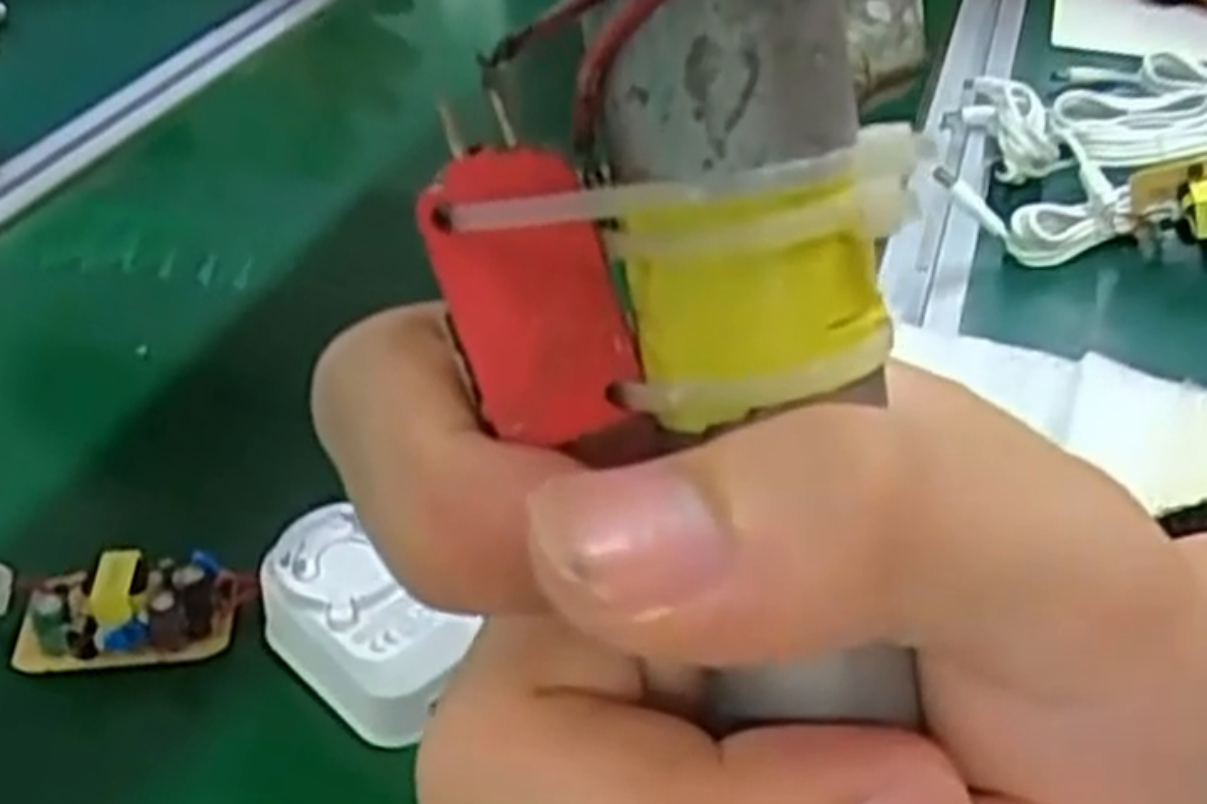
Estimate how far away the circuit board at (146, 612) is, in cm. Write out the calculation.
Opposite edges: (21, 617), (250, 598)
Real size ≈ 7.0 cm
Apparent size = √((250 - 21)² + (617 - 598)²) = 230 px
Focal length ≈ 1320 px
Depth = focal length × real size / apparent size = 1320 × 7.0 / 230 = 40.2 cm
